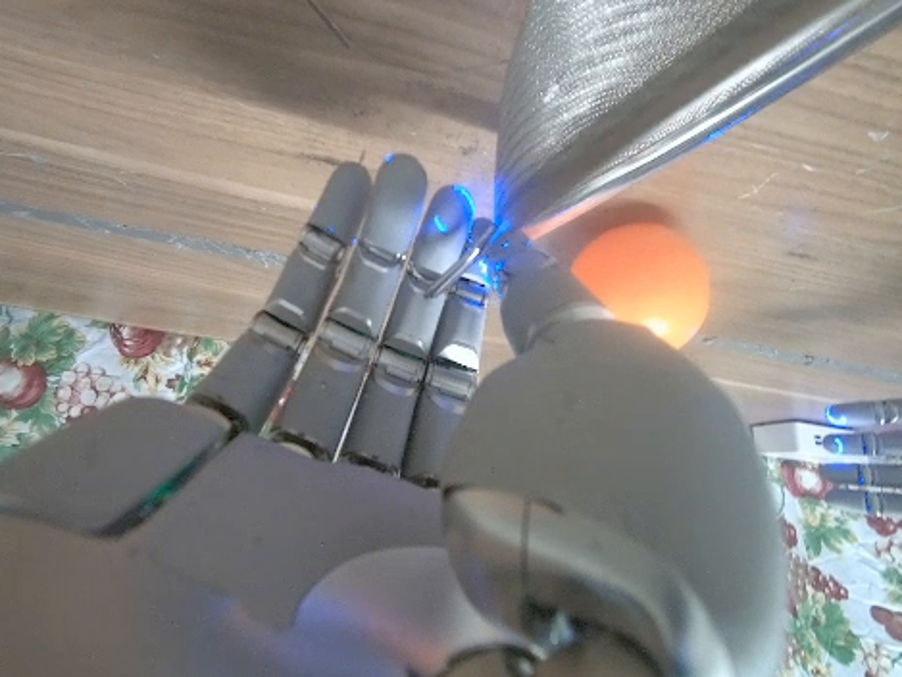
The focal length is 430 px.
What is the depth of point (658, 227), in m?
0.235
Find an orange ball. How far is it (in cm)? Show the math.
Pixel: (641, 268)
Edges: (607, 233), (699, 325)
Span in pixels = √((699 - 607)² + (325 - 233)²) = 130 px
Actual span ≈ 6.8 cm
Depth = focal length · actual span / span in pixels = 430 · 6.8 / 130 = 22.5 cm
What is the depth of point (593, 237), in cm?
26.1
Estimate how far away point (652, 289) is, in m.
0.221
